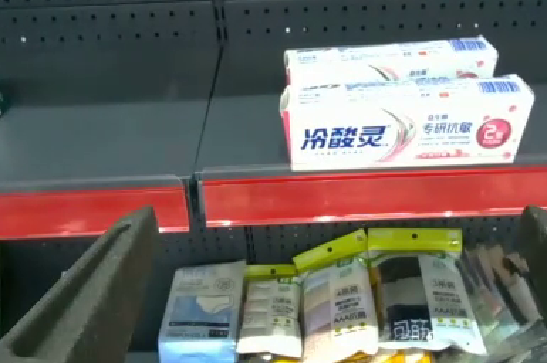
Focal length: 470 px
Q1. Set the gripper width for the box at <422, 122>: how wide is it? In mm, please.
A1. Around 63 millimeters.

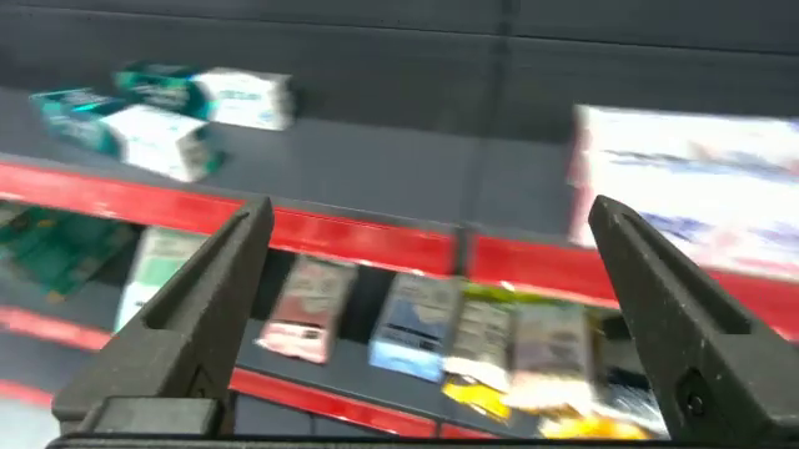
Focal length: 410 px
Q2. Set the gripper width for the teal toothpaste box at <156, 139>: how wide is it? In mm, please.
A2. Around 58 millimeters.

